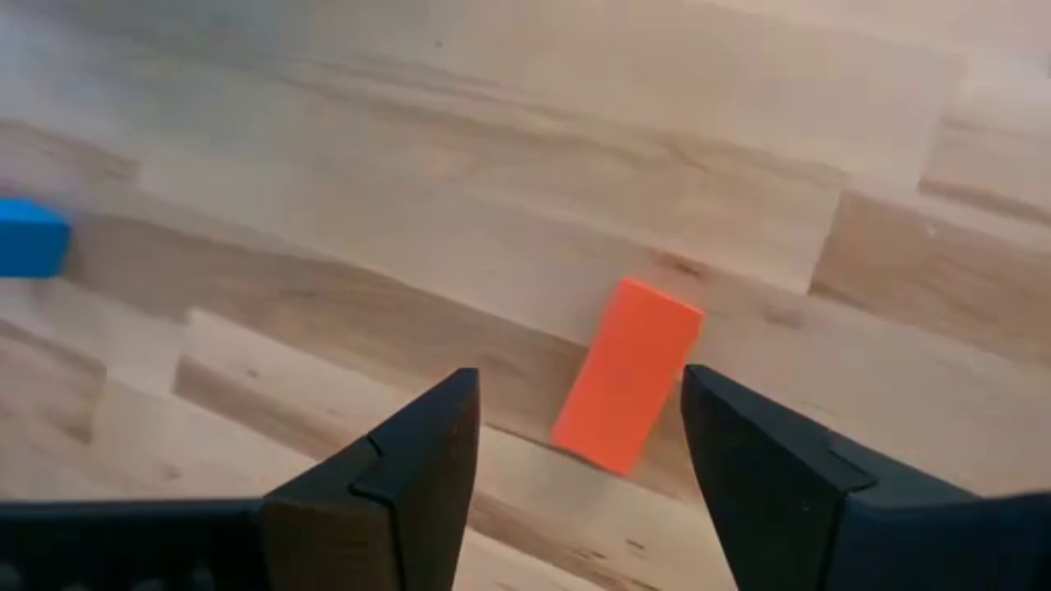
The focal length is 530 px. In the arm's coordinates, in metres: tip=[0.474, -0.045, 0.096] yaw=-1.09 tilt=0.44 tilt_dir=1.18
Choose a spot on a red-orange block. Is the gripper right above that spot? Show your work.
Red-orange block: at (651, 325)
Going straight down, the gripper lands at: (628, 348)
Error right in the picture ≈ 0.007 m
Error up in the picture ≈ 0.007 m
Picture right, in the arm's axes = (cos(yaw), sin(yaw)) = (cos(-1.09), sin(-1.09)) = (0.462, -0.887)
Picture up, in the arm's axes = (-sin(yaw), cos(yaw)) = (0.887, 0.462)
Move = error right × picture right + error up × picture up = 0.007 × (0.462, -0.887) + 0.007 × (0.887, 0.462) = (0.009, -0.003) m
New position = tip + move = (0.474, -0.045) + (0.009, -0.003) = (0.483, -0.048) m
Distance to move = √(0.009² + (-0.003)²) = 0.009 m
Lined up (within 0.02 m)? 0.009 < 0.02, so yes
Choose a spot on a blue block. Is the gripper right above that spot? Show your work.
Blue block: at (35, 229)
Going straight down, the gripper lands at: (628, 348)
Error right in the picture ≈ -0.279 m
Error up in the picture ≈ 0.045 m
Picture right, in the arm's axes = (cos(yaw), sin(yaw)) = (cos(-1.09), sin(-1.09)) = (0.462, -0.887)
Picture up, in the arm's axes = (-sin(yaw), cos(yaw)) = (0.887, 0.462)
Move = error right × picture right + error up × picture up = -0.279 × (0.462, -0.887) + 0.045 × (0.887, 0.462) = (-0.089, 0.268) m
New position = tip + move = (0.474, -0.045) + (-0.089, 0.268) = (0.385, 0.223) m
Distance to move = √((-0.089)² + 0.268²) = 0.282 m
Lined up (within 0.02 m)? 0.282 ≥ 0.02, so no
